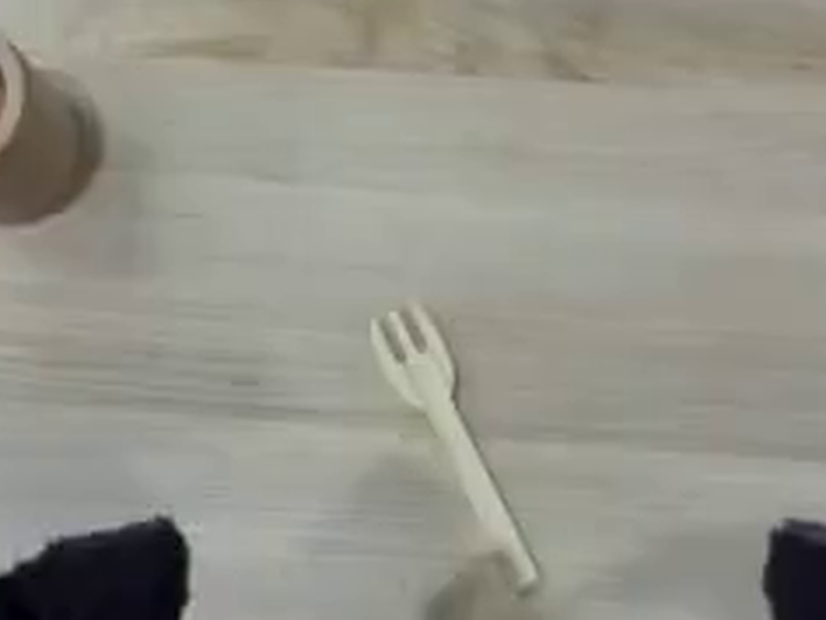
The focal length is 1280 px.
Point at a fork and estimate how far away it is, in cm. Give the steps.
Position in the image: (456, 446)
Edge pixels: (390, 309), (531, 591)
Span in pixels = √((531 − 390)² + (591 − 309)²) = 315 px
Physical span ≈ 11.6 cm
Distance = focal length × physical span / span in pixels = 1280 × 11.6 / 315 = 47.1 cm
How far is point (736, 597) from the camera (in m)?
0.46
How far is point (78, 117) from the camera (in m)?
0.48
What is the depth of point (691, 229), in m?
0.47
